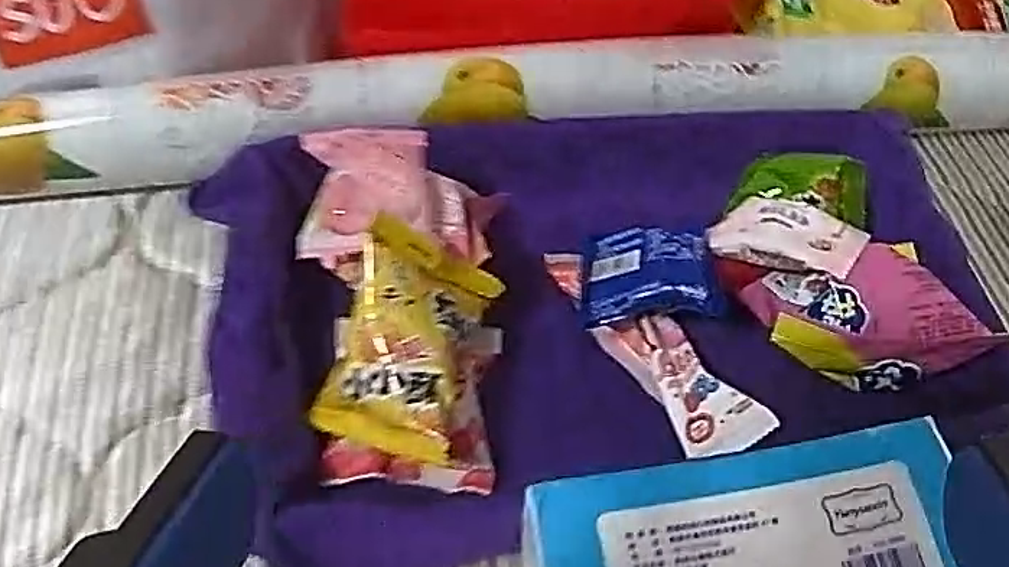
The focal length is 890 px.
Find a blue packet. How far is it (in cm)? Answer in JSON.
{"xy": [645, 277], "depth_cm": 36.2}
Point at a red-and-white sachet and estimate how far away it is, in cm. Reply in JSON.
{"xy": [689, 393], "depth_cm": 36.3}
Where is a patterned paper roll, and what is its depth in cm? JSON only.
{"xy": [543, 97], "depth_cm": 44.1}
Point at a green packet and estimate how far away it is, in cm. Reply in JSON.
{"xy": [797, 191], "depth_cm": 41.9}
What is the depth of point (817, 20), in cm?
54.5
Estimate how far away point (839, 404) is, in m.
0.38
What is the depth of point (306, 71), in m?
0.41
